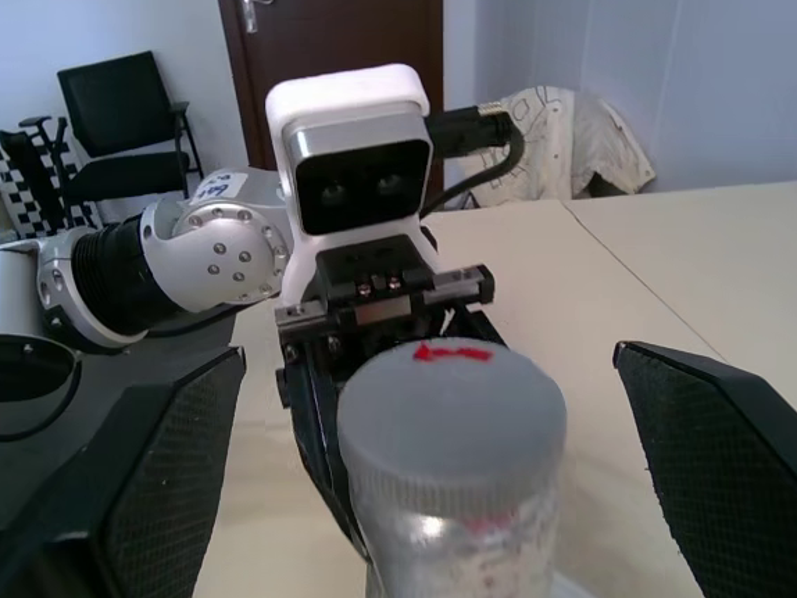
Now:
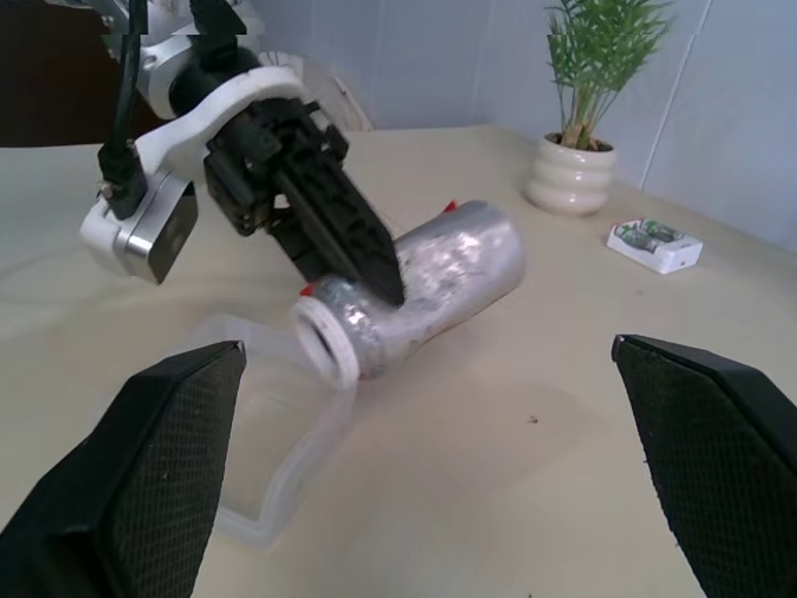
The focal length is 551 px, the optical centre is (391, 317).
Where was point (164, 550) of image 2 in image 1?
on the gripper
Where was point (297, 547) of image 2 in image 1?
out of view
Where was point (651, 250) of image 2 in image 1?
out of view
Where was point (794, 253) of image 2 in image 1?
out of view
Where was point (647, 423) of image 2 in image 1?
on the gripper
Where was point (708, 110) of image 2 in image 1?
out of view
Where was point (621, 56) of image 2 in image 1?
out of view
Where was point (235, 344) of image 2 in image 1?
on the gripper
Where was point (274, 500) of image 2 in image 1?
out of view
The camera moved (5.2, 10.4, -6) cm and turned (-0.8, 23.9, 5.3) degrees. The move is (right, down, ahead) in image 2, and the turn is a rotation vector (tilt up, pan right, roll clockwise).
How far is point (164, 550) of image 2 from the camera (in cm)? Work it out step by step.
In image 1: it moves with the camera, so can't triangulate
Depth ~ 6.7 cm
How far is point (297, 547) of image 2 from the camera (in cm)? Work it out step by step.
In image 1: out of view, so can't triangulate
Depth ~ 24.1 cm
